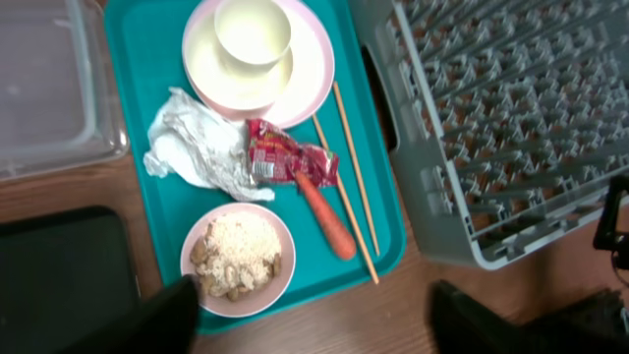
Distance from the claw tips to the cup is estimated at 29.8 centimetres.
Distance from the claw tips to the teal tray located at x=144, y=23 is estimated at 40.7 centimetres.
